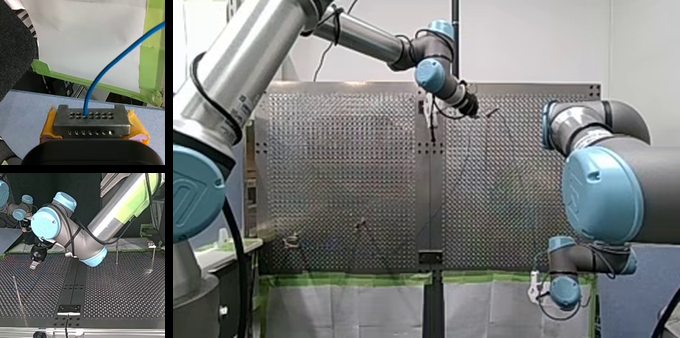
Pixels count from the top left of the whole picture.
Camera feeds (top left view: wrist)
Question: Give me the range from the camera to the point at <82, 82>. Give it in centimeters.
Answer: roughly 51.4 centimeters

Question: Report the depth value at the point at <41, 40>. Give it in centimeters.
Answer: roughly 49.0 centimeters

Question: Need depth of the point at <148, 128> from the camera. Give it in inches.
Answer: roughly 18.7 inches

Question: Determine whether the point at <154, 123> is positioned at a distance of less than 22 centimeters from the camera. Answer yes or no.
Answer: no

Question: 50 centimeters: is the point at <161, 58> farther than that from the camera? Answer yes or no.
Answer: no

